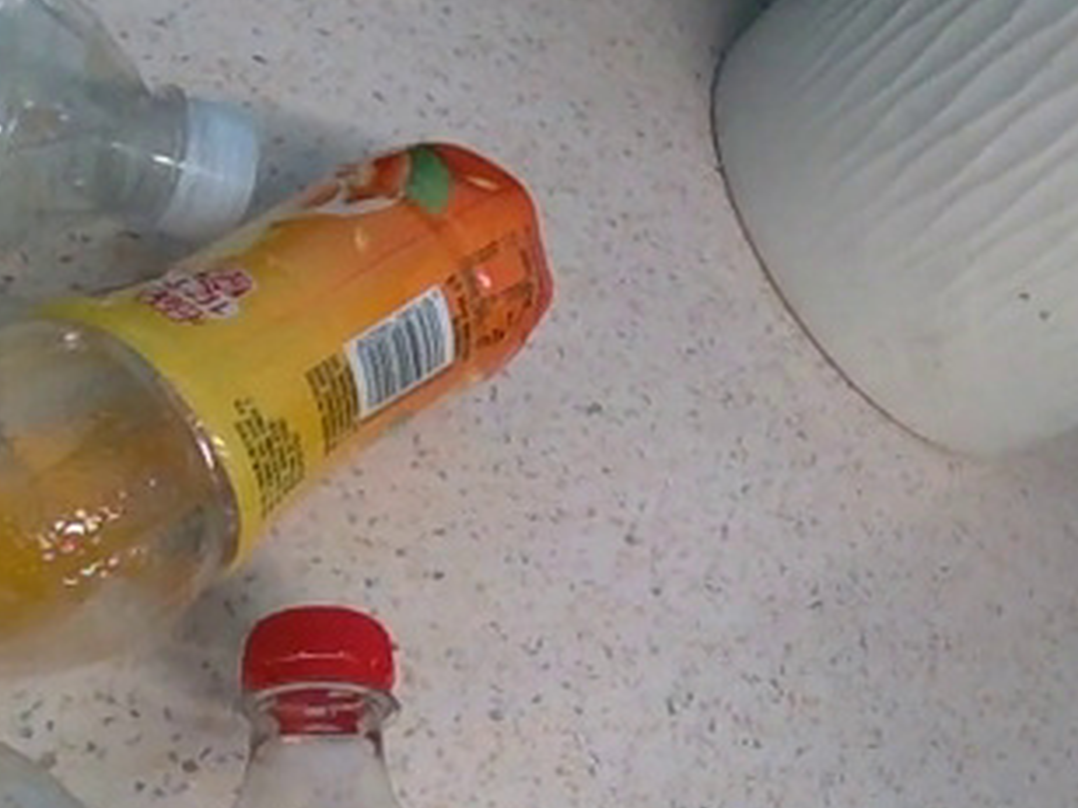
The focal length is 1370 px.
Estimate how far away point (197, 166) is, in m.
0.302
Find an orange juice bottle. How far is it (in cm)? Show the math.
Pixel: (43, 494)
Opposite edges: (42, 308), (184, 604)
Size in the image = √((184 − 42)² + (604 − 308)²) = 328 px
Actual size ≈ 6.0 cm
Depth = focal length × actual size / size in the image = 1370 × 6.0 / 328 = 25.1 cm
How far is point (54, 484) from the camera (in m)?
0.240
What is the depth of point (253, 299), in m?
0.273
